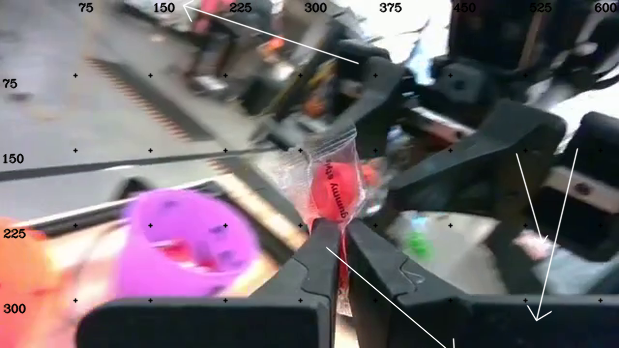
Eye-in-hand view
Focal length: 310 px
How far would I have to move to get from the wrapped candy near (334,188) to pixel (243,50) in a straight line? Approximately 4.95 meters.
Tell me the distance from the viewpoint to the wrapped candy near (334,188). The wrapped candy near (334,188) sits about 0.11 meters away.
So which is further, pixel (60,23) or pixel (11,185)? Pixel (60,23) sits farther back.
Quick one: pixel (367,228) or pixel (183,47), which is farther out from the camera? Pixel (183,47), by depth.
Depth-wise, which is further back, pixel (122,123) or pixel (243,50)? The more distant is pixel (243,50).
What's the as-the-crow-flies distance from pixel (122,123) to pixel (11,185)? It's about 1.13 meters.
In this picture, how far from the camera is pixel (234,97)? Somewhere near 4.59 meters.
